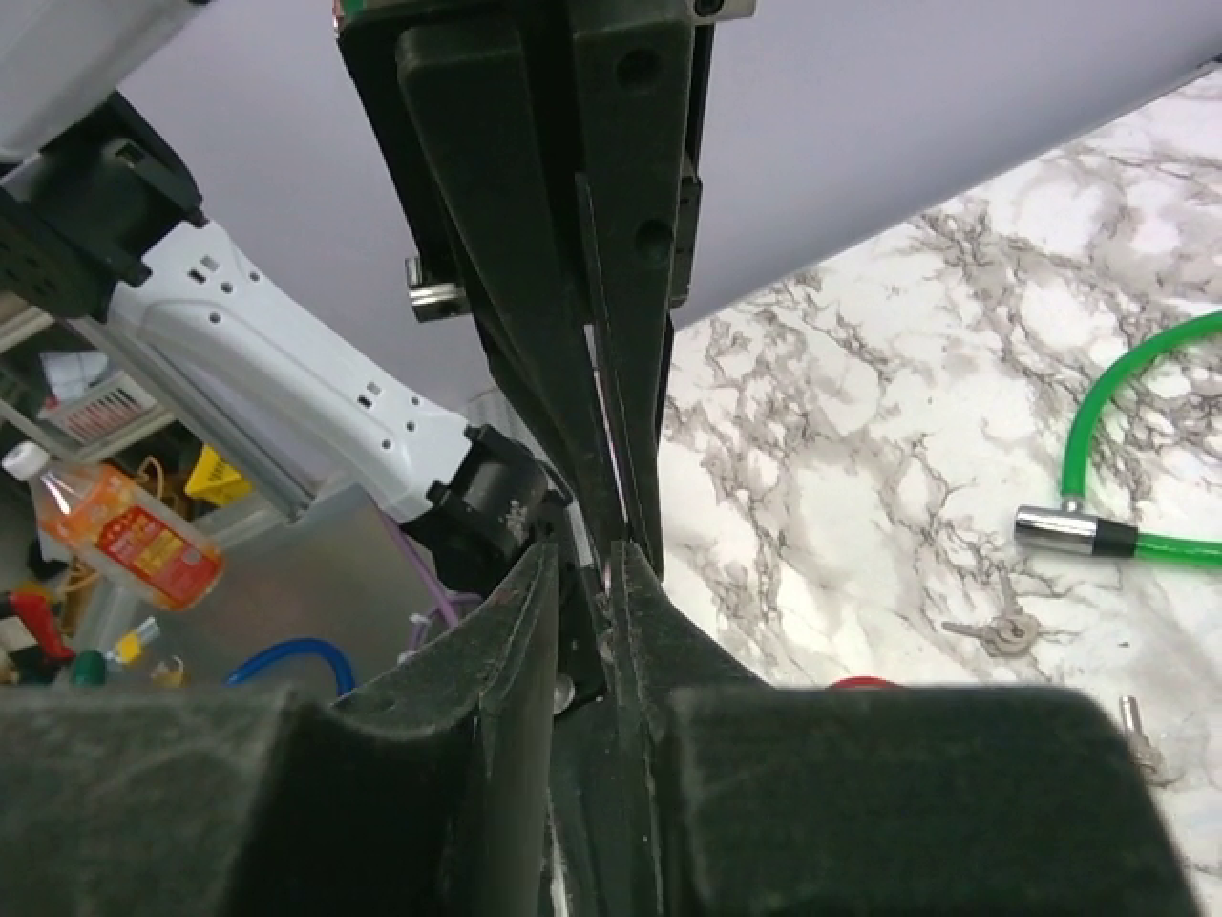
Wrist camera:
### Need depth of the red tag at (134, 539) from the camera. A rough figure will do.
approx. 27 in

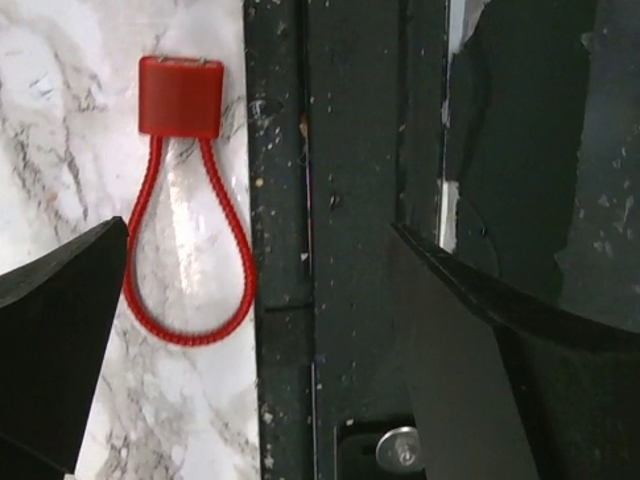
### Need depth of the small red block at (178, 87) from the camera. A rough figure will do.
approx. 8 in

